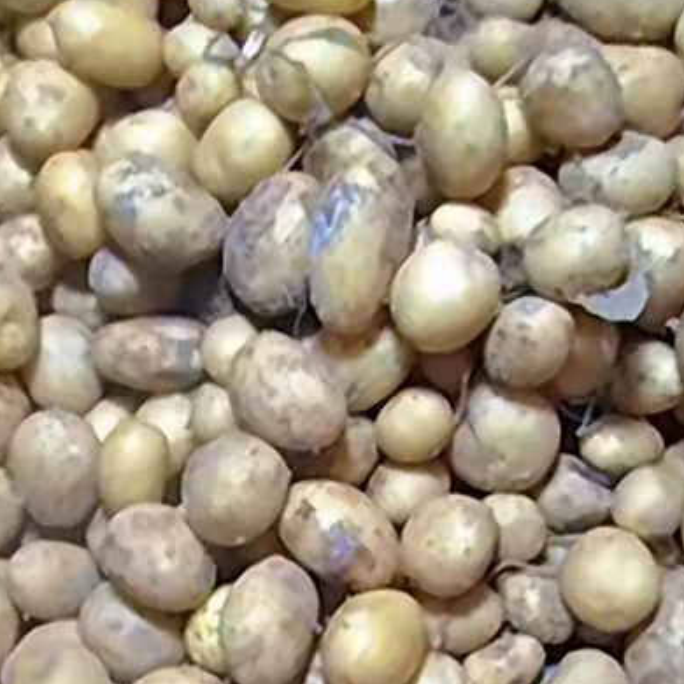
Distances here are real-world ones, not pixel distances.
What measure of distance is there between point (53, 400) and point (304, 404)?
0.462 ft

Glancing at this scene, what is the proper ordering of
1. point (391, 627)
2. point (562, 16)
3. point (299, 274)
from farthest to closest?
point (562, 16) → point (299, 274) → point (391, 627)

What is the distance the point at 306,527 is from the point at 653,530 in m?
0.151

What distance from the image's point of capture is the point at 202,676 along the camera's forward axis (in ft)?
1.371

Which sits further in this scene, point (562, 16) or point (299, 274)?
point (562, 16)

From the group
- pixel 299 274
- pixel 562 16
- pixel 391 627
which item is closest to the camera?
pixel 391 627

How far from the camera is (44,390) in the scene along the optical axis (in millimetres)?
491

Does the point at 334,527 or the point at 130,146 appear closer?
the point at 334,527

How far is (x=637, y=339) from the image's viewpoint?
46.2cm

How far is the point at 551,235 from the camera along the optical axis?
1.387 ft

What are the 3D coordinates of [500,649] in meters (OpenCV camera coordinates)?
(0.068, 0.132, 0.443)

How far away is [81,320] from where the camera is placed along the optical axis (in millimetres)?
486

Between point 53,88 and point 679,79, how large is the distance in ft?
0.927

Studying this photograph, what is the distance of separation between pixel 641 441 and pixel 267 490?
16.9 cm

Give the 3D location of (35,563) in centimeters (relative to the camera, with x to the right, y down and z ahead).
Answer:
(-13.6, 9.8, 45.6)

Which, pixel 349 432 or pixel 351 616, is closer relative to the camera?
pixel 351 616

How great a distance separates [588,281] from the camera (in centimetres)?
41.7

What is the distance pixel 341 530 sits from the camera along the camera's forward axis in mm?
423

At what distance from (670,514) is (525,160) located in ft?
0.540

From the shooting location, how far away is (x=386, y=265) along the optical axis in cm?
42.5

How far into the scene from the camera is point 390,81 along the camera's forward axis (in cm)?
45.9

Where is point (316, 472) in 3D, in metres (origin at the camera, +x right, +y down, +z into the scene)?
(-0.011, 0.056, 0.444)

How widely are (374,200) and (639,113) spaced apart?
0.428 feet
